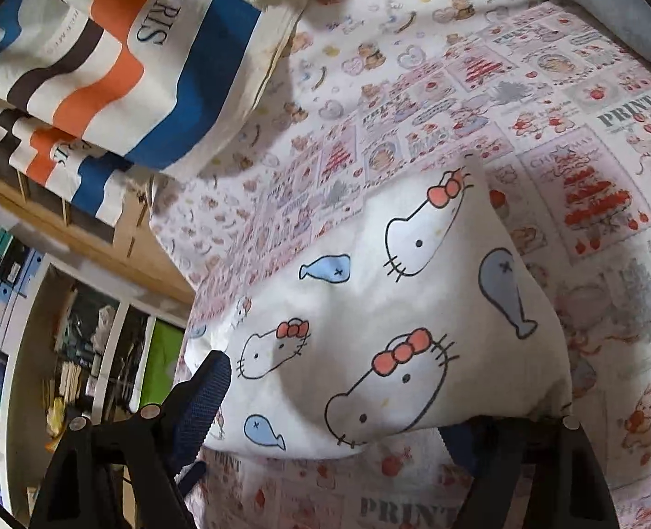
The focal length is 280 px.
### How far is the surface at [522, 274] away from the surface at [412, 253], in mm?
45 mm

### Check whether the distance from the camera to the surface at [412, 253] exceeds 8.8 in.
Nope

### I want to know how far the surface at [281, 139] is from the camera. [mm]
382 mm

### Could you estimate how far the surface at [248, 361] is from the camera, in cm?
15 cm

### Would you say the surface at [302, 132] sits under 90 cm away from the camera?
Yep

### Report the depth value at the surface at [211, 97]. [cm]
25 cm

